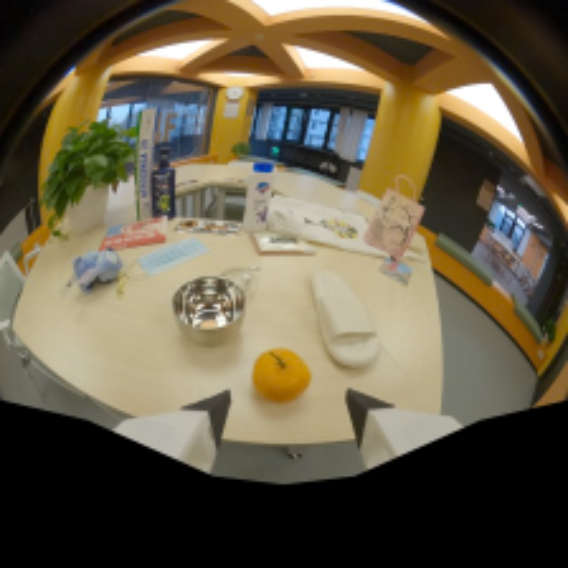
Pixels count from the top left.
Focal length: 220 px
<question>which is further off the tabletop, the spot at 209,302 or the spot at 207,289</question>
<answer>the spot at 207,289</answer>
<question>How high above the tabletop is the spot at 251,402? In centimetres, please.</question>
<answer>0.0 cm</answer>
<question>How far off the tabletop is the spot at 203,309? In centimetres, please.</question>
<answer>1.6 cm</answer>
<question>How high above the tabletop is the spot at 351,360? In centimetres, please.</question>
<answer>1.6 cm</answer>
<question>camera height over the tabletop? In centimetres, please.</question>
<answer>28.9 cm</answer>
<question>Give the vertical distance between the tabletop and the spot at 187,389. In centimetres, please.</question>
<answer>0.0 cm</answer>
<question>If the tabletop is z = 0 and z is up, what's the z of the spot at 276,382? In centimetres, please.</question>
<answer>5.0 cm</answer>
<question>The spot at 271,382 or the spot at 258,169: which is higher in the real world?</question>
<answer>the spot at 258,169</answer>
